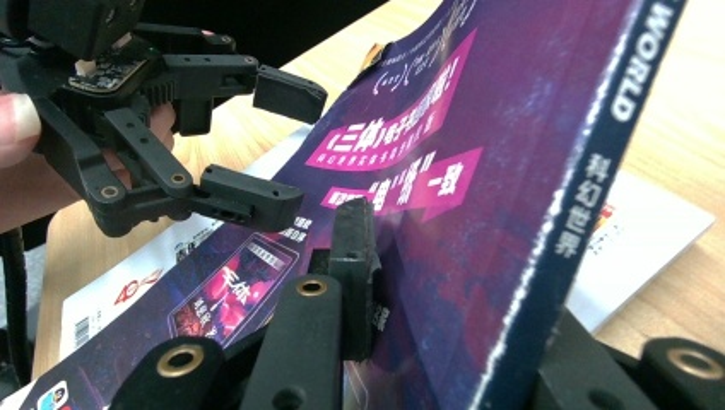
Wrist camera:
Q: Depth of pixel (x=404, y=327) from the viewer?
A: ~7.4 cm.
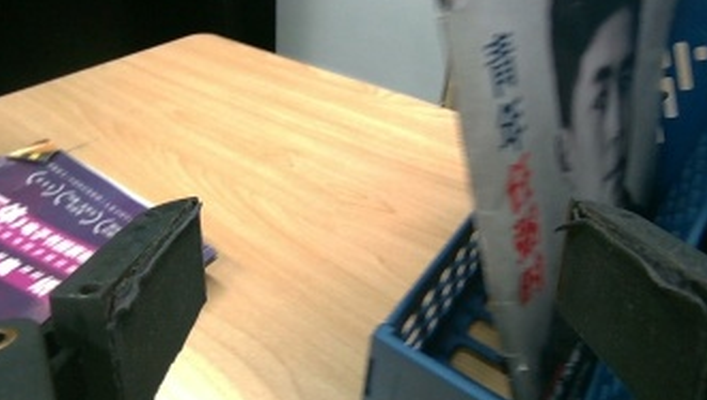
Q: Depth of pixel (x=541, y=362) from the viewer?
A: ~18.8 cm.
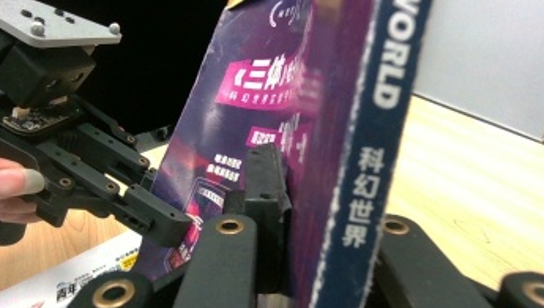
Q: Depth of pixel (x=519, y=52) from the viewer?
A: ~127.1 cm.
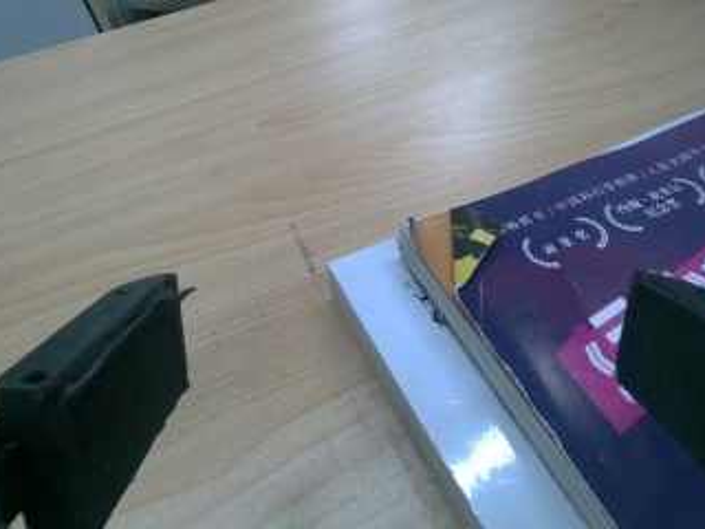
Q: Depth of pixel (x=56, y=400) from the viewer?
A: ~5.8 cm.
